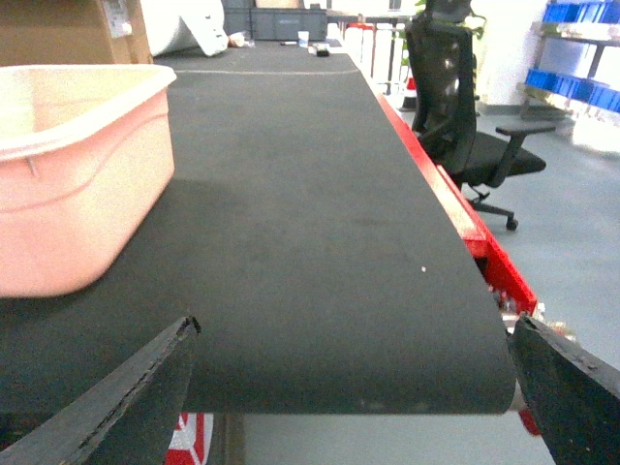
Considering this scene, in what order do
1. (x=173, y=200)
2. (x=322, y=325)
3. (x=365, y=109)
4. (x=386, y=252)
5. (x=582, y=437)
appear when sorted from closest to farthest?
(x=582, y=437) → (x=322, y=325) → (x=386, y=252) → (x=173, y=200) → (x=365, y=109)

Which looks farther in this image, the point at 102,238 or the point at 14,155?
the point at 102,238

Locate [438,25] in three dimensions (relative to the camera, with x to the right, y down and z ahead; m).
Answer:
(0.470, -0.821, 1.476)

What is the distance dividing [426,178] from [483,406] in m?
0.363

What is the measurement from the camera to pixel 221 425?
1068 mm

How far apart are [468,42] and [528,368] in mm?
1566

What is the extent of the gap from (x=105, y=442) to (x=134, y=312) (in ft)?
0.945

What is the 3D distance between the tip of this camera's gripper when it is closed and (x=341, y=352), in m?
0.218

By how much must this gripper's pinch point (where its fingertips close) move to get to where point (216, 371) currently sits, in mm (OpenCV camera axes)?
(-85, 79, 199)

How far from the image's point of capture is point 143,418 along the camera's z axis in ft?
0.259

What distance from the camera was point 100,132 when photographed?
0.315 m

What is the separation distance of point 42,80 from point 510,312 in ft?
2.023

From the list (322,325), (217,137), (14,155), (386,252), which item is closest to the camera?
(14,155)

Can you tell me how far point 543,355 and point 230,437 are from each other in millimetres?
1118

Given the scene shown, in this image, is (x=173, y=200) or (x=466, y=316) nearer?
(x=466, y=316)

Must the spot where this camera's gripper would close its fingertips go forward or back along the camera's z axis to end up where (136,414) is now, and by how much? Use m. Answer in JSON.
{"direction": "back", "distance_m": 0.025}

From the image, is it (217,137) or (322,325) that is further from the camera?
(217,137)

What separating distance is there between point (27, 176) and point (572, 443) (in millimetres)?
319

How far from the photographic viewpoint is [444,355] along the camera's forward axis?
307 millimetres

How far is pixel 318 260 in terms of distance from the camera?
0.393 meters

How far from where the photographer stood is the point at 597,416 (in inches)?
2.84

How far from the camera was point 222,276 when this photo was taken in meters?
0.370

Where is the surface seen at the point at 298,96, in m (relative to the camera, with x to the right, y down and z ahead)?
(-0.046, -0.405, 1.092)

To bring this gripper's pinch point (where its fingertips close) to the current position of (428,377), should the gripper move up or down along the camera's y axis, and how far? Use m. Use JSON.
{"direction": "down", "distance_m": 0.084}

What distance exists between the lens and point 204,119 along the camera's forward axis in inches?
34.48

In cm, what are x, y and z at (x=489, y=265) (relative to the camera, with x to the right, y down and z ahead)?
(18.8, 2.8, 41.8)

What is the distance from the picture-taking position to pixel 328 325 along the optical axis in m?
0.324
